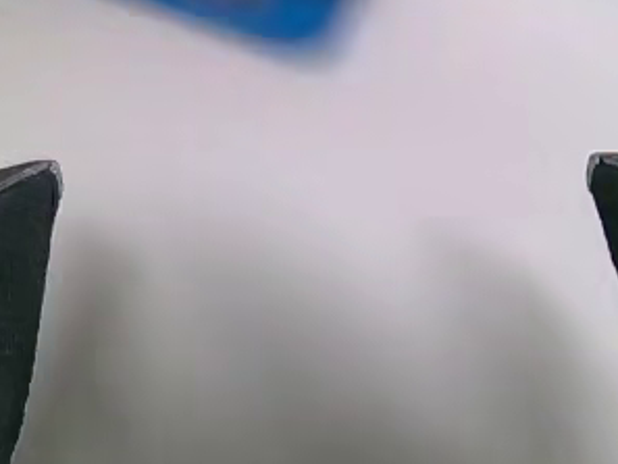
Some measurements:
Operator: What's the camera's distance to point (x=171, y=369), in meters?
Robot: 0.123 meters
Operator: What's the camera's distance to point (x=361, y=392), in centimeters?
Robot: 12.8 centimeters
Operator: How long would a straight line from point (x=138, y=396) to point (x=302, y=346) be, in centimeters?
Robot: 2.7 centimeters
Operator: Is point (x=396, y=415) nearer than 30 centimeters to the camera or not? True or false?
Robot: true
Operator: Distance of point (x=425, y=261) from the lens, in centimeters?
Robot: 14.9 centimeters
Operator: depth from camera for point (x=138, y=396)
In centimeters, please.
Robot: 11.9 centimeters
